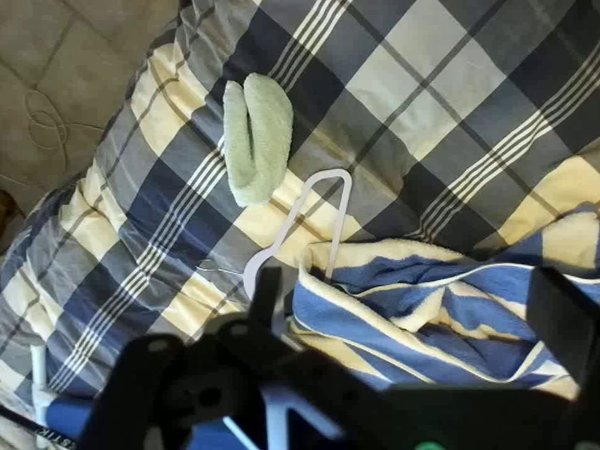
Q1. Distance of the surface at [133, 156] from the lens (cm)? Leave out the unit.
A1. 76.0

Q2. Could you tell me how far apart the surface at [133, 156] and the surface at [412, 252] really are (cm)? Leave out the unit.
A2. 47.4

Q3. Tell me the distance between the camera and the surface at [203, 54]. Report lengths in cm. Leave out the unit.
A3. 68.1

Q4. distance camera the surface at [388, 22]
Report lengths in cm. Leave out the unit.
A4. 58.1

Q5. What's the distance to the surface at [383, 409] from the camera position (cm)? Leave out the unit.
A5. 8.0

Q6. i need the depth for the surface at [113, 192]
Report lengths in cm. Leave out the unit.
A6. 80.3

